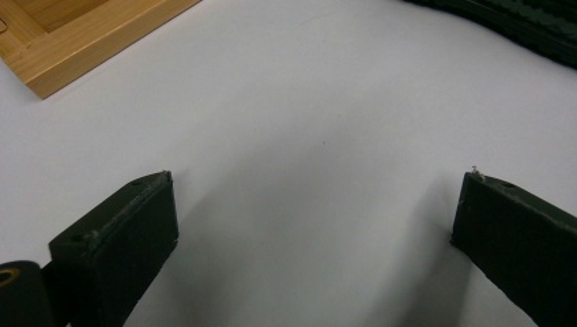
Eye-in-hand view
[request] From where this photo was taken, how far away is the point at (44, 222)? Round it.
[reply] 10 cm
[request] In this image, which is closer: the point at (304, 83) or the point at (150, 222)?
[reply] the point at (150, 222)
[request] Tell me how far it is between the point at (294, 70) and the point at (150, 222). Round it.
[reply] 9 cm
[request] How much distance separates the camera from the point at (116, 101)? Round it.
[reply] 13 cm
[request] What's the camera depth reading for the point at (481, 100)? Round it.
[reply] 13 cm
